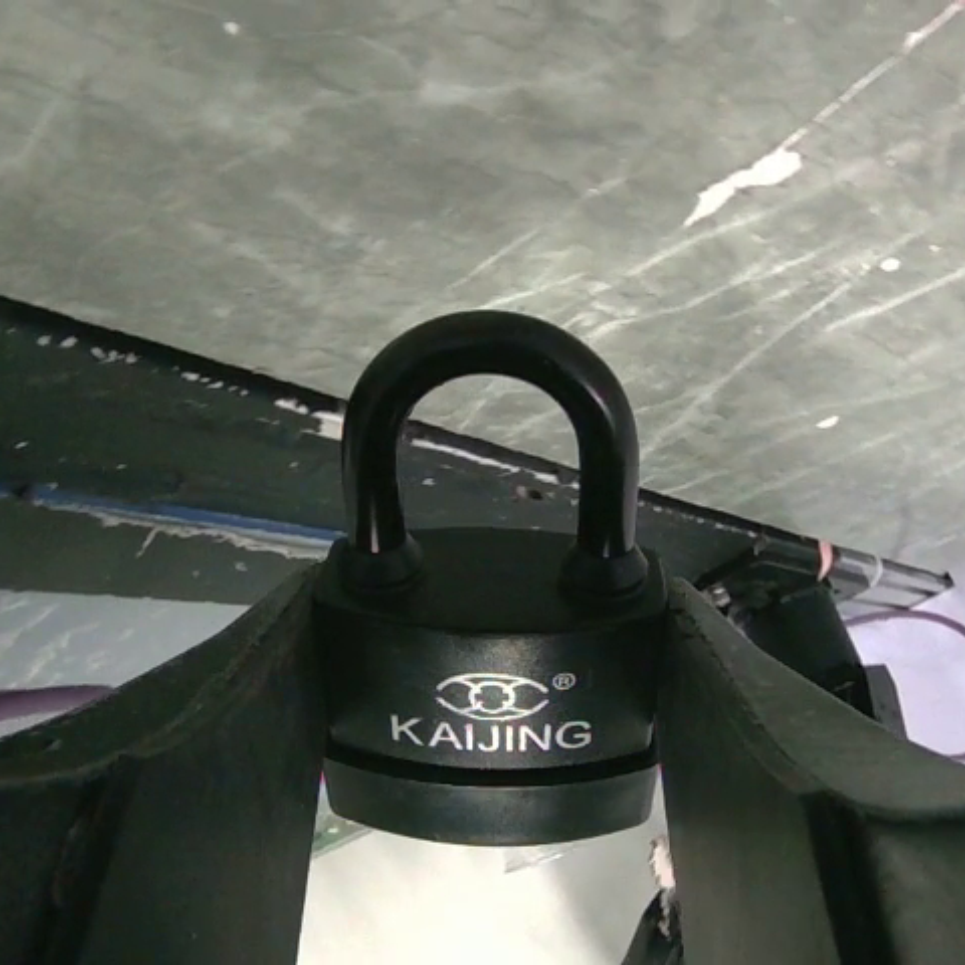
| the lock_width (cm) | 5.3 |
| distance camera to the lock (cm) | 12.3 |
